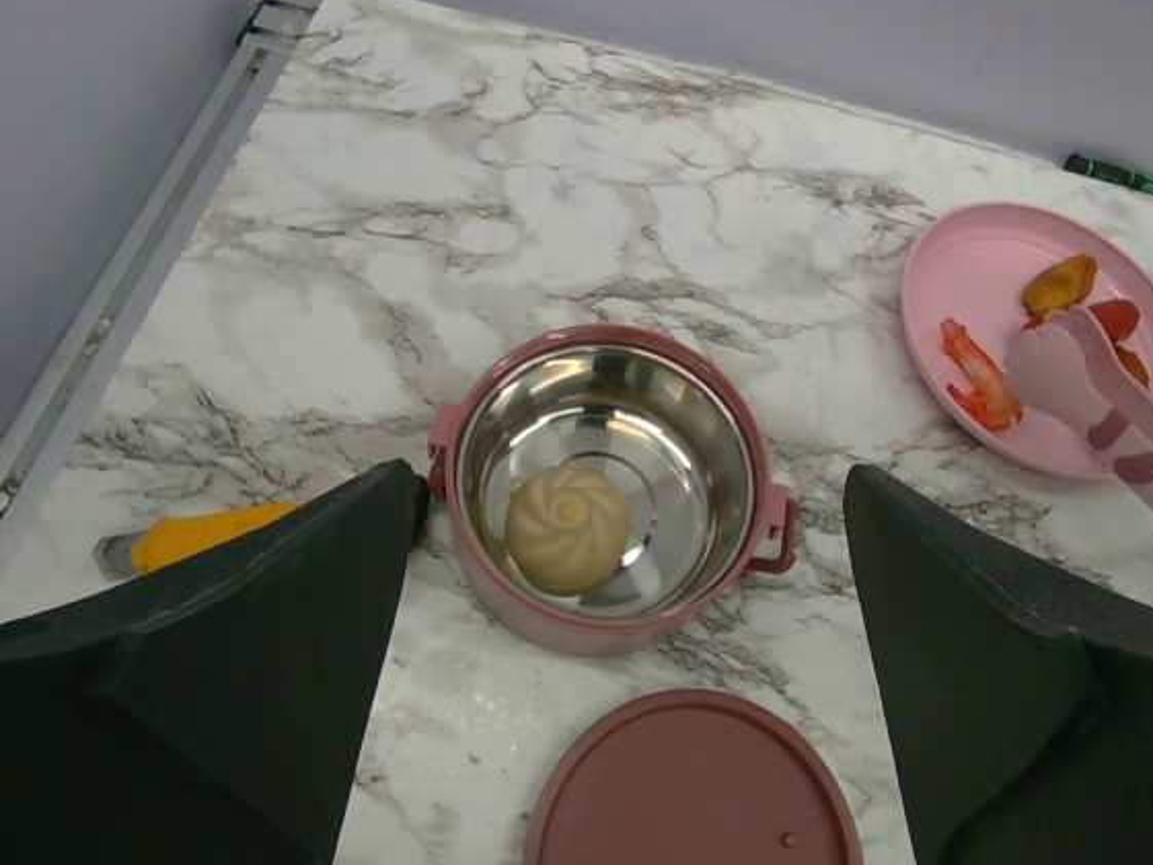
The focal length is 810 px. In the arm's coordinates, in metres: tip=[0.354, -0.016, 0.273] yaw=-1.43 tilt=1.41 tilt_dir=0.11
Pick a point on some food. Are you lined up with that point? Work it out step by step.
Food: at (568, 516)
Spot straight below the gripper: (537, 704)
Offset right in the image ≈ 0.006 m
Offset up in the image ≈ 0.074 m
Image right, in the arm's axes = (cos(yaw), sin(yaw)) = (cos(-1.43), sin(-1.43)) = (0.140, -0.990)
Image up, in the arm's axes = (-sin(yaw), cos(yaw)) = (0.990, 0.140)
Move = offset right × image right + offset up × image up = 0.006 × (0.140, -0.990) + 0.074 × (0.990, 0.140) = (0.074, 0.004) m
New position = tip + move = (0.354, -0.016) + (0.074, 0.004) = (0.428, -0.012) m
Distance to move = √(0.074² + 0.004²) = 0.074 m
Lined up (within 0.02 m)? 0.074 ≥ 0.02, so no
